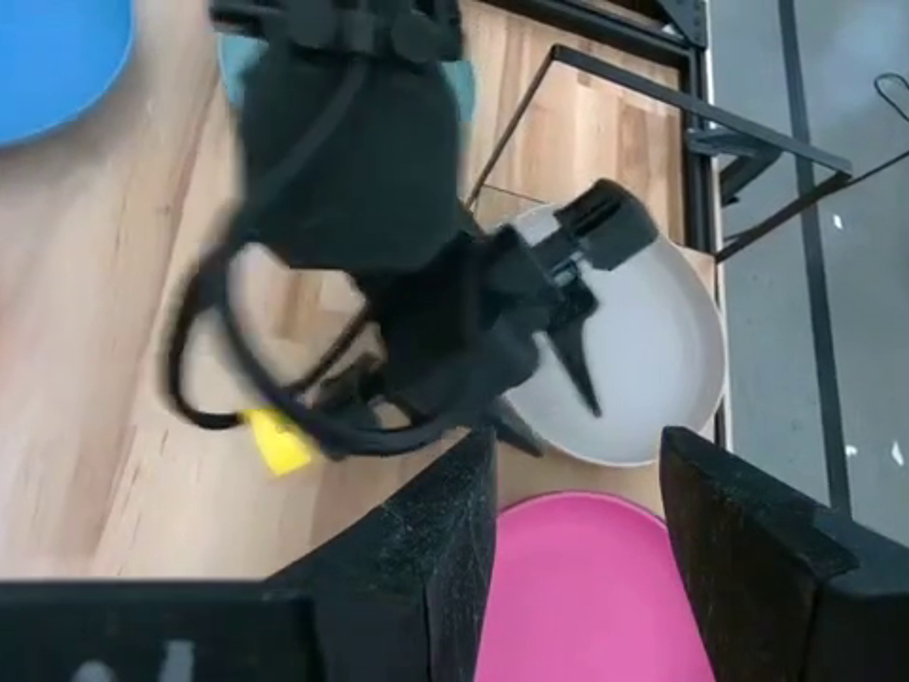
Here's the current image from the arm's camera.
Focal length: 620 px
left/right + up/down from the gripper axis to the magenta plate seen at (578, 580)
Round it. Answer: 0.02 meters to the right, then 0.19 meters down.
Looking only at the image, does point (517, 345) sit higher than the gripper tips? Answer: Yes.
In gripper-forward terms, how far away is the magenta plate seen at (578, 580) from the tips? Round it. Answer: Approximately 0.18 meters.
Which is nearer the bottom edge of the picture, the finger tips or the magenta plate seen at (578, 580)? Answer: The magenta plate seen at (578, 580).
